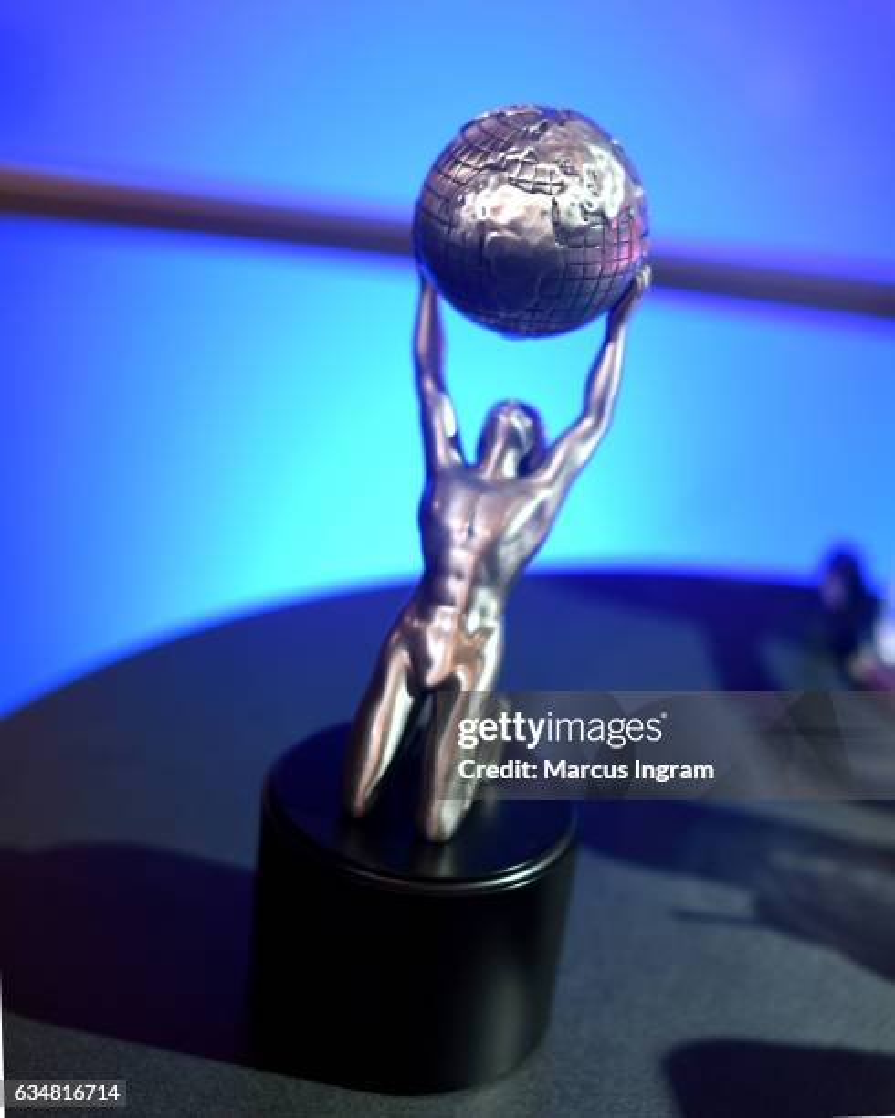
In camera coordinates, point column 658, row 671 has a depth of 94.5 cm.
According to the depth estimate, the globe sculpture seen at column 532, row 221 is 63.0 cm from the camera.
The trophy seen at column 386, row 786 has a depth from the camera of 68.4 cm.
